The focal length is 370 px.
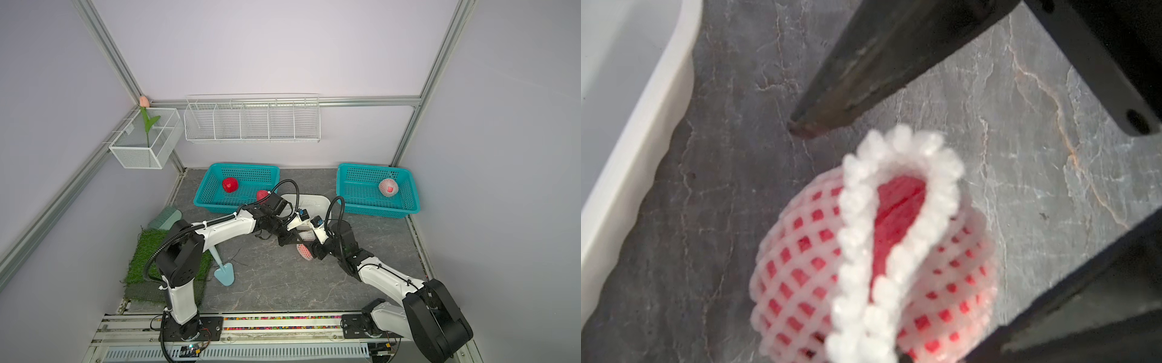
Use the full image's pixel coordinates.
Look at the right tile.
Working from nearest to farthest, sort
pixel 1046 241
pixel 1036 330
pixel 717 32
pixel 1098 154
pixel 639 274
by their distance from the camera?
pixel 1036 330 < pixel 639 274 < pixel 717 32 < pixel 1046 241 < pixel 1098 154

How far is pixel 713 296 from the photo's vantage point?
0.16 meters

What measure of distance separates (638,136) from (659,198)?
6.6 centimetres

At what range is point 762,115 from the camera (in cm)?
18.2

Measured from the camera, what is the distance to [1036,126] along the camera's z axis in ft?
0.78

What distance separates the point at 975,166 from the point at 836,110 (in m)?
0.14

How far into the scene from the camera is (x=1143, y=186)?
0.25 meters

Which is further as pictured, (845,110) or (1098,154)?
(1098,154)

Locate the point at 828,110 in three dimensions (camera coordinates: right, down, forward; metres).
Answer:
(-0.010, -0.016, 0.087)

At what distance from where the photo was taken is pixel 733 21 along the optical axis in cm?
18.8

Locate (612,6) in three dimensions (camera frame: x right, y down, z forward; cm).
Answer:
(-12.1, -7.6, 16.5)

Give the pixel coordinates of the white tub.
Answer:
(650, 162)

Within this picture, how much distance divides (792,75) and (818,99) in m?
0.12

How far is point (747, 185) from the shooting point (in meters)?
0.17

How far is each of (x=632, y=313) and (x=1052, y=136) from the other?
244mm

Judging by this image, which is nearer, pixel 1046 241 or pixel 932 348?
pixel 932 348

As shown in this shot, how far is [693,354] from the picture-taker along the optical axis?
152mm

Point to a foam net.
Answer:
[937, 299]

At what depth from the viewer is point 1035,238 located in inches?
8.54
